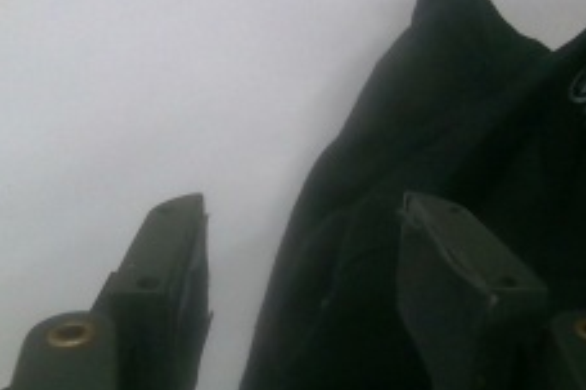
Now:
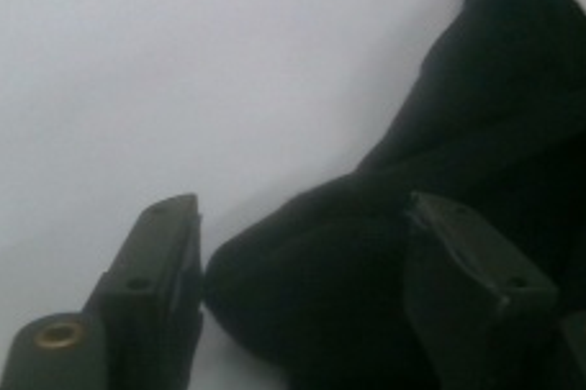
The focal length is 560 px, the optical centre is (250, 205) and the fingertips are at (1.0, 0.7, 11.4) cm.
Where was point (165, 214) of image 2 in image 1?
[172, 213]
